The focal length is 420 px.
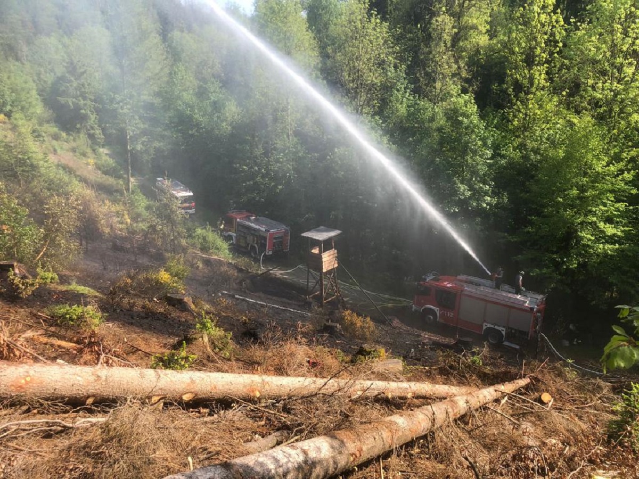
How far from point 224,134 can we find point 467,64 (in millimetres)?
16405

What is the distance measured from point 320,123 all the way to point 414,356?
643 inches

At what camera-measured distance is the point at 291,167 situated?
937 inches

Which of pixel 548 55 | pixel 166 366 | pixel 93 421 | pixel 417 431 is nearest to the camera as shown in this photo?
pixel 93 421

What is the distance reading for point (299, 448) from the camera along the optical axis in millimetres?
3914

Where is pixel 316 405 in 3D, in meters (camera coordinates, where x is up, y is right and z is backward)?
(-2.06, -0.04, -5.25)

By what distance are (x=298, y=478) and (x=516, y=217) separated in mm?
18114

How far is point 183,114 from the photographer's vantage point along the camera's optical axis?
31125mm

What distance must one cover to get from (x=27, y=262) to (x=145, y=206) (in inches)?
558

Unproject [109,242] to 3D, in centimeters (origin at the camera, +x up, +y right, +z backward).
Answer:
(-13, -960, -1941)

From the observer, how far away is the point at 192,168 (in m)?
31.5

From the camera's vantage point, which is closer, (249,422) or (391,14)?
(249,422)

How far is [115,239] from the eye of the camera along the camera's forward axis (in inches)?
776

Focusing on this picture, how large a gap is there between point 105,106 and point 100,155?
3.96 m

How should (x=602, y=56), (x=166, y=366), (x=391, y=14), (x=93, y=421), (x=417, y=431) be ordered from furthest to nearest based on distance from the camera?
(x=391, y=14), (x=602, y=56), (x=166, y=366), (x=417, y=431), (x=93, y=421)

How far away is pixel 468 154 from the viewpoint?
17.9m

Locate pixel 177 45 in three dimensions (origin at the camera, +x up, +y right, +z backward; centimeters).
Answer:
(1971, -1441, -4303)

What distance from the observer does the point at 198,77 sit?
38656mm

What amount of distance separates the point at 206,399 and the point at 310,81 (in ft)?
72.8

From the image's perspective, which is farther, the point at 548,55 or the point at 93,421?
the point at 548,55

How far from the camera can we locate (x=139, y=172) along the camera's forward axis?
3434cm

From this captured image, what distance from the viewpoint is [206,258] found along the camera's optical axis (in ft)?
62.4

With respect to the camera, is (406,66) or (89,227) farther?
(406,66)
